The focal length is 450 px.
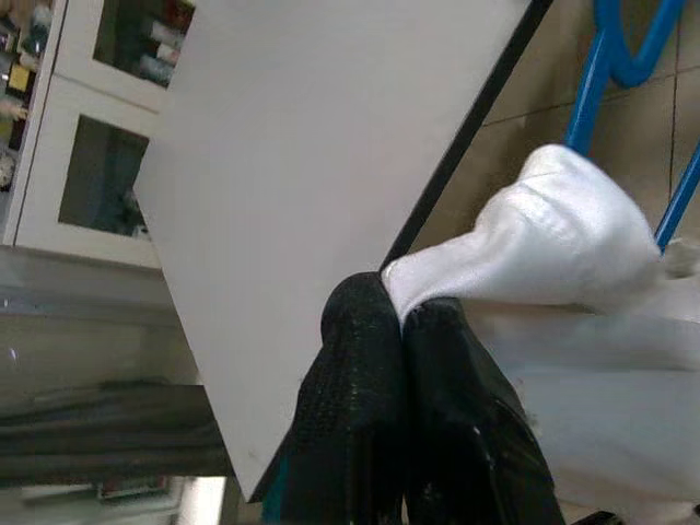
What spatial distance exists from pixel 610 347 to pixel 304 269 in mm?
294

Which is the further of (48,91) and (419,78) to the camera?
(48,91)

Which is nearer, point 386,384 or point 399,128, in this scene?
point 386,384

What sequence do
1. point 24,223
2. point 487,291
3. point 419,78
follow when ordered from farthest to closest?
point 24,223 > point 419,78 > point 487,291

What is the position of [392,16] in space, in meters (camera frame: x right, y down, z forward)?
(0.031, -0.188, 0.337)

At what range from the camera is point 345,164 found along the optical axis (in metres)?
0.353

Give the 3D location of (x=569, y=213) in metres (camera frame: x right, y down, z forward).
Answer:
(0.043, -0.010, 0.087)

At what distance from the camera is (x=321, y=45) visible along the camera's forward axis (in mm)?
408

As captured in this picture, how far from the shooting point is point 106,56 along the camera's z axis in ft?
3.391

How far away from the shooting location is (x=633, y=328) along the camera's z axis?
10.0 cm

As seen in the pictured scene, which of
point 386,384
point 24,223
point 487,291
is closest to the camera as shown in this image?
point 386,384

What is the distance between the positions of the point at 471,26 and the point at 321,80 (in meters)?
0.157

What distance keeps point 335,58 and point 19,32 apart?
122.2 centimetres

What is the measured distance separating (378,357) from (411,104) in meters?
0.277

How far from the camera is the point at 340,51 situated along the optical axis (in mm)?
378

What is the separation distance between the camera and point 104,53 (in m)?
1.025

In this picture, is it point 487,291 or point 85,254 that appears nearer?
point 487,291

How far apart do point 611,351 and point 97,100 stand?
114.4 cm

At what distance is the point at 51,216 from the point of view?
3.045 ft

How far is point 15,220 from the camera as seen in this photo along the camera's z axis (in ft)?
2.940

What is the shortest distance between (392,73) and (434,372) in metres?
0.307

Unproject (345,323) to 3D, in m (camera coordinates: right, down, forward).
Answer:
(-0.001, 0.010, 0.074)

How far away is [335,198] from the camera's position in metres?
0.358
